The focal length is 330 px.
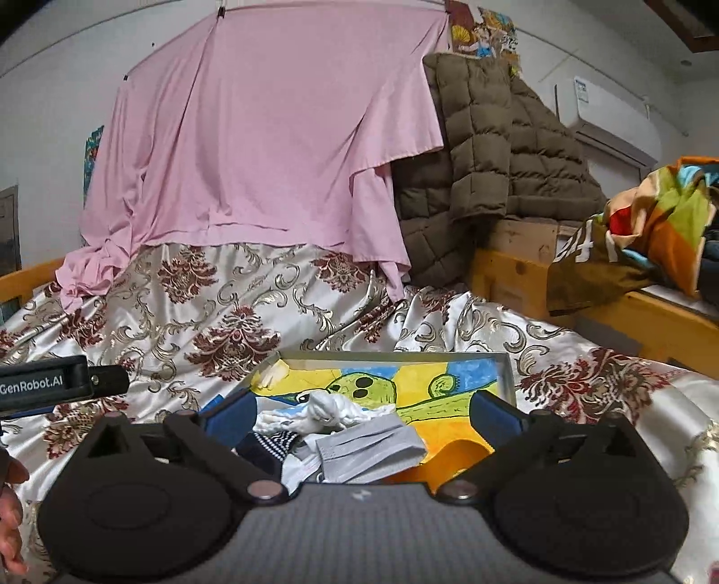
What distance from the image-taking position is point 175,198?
0.922m

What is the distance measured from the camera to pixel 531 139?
2.239 ft

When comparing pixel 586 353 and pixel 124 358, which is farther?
pixel 124 358

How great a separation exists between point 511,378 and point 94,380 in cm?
38.3

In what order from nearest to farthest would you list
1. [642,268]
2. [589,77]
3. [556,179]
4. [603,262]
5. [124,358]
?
[642,268] → [603,262] → [124,358] → [556,179] → [589,77]

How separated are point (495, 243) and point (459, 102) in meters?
0.346

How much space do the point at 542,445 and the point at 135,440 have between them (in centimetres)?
10.2

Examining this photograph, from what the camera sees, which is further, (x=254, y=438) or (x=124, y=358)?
(x=124, y=358)

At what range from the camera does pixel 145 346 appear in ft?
1.673

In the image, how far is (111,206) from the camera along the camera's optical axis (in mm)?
885

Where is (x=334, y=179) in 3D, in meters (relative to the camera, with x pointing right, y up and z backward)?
(-0.096, 0.435, -1.018)

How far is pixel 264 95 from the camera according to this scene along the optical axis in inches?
35.91

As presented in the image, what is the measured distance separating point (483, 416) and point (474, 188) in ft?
1.944

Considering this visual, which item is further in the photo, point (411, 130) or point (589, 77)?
point (589, 77)

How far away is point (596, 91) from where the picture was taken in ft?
3.266

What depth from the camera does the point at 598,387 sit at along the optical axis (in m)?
0.276

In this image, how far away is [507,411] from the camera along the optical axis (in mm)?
102

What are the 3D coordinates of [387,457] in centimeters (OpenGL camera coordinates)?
(1.8, -11.0, -23.8)

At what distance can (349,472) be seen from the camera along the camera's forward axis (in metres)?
0.244

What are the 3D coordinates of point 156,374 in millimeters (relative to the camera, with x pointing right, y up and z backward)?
(-353, -104, -482)

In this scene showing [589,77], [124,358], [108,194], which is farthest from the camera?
[589,77]

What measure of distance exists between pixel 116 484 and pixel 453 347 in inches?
20.60

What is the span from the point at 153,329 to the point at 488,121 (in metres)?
0.805
